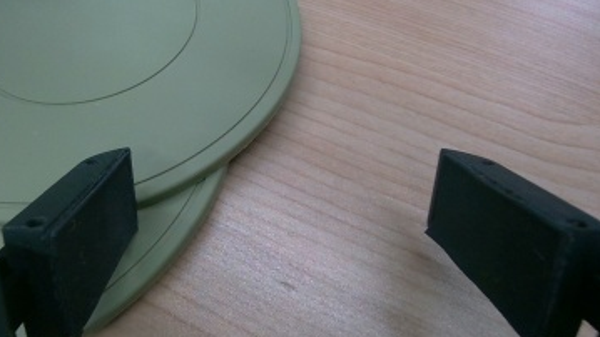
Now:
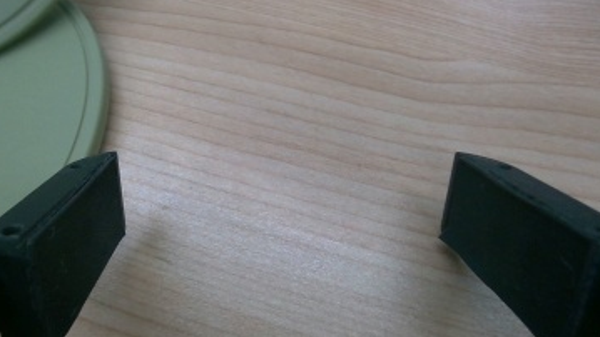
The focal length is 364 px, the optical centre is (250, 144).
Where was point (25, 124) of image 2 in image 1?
[158, 130]
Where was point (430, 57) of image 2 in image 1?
[553, 118]
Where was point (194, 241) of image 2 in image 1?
[320, 271]
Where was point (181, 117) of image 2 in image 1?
[303, 144]
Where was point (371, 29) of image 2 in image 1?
[491, 82]
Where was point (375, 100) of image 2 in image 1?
[498, 154]
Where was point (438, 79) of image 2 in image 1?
[563, 141]
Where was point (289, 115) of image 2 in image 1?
[412, 158]
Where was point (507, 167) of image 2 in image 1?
on the gripper
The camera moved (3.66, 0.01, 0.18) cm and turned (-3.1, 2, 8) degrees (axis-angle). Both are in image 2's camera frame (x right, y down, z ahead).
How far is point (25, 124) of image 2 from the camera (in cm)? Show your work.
In image 1: (158, 130)
Lens distortion: small
Without the rotation = (158, 130) rotated by (3.1, -2, -8) degrees = (142, 124)
Parallax in x = 142 - 25 = 117 px
Pixels from centre = 142 - 250 = -108 px
Depth = (focal length · move right - pixels from centre · move ahead) / parallax = (364 · 3.66 - (-108) · 0.18) / 117 = (1332.24 - (-19.44)) / 117 = 1351.68 / 117 = 11.6 cm
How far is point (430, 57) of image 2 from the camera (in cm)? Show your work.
In image 1: (553, 118)
Lens distortion: small
Without the rotation = (553, 118) rotated by (3.1, -2, -8) degrees = (527, 59)
Parallax in x = 527 - 430 = 97 px
Pixels from centre = 527 - 250 = 277 px
Depth = (focal length · move right - pixels from centre · move ahead) / parallax = (364 · 3.66 - 277 · 0.18) / 97 = (1332.24 - 49.86) / 97 = 1282.38 / 97 = 13.2 cm
